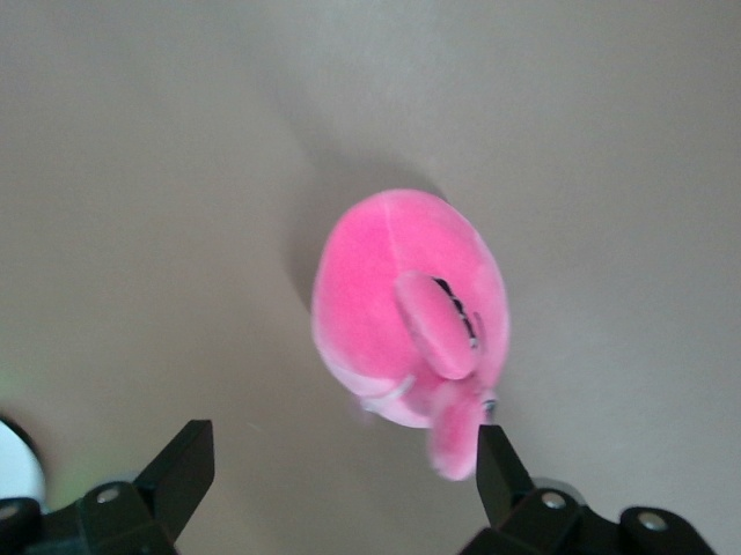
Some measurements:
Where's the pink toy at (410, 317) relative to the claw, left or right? Right.
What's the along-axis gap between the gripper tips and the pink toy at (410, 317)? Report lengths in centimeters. 7.0cm.
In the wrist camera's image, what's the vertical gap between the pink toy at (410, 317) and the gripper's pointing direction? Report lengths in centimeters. Up 3.8cm.
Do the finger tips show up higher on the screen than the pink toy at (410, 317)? No.
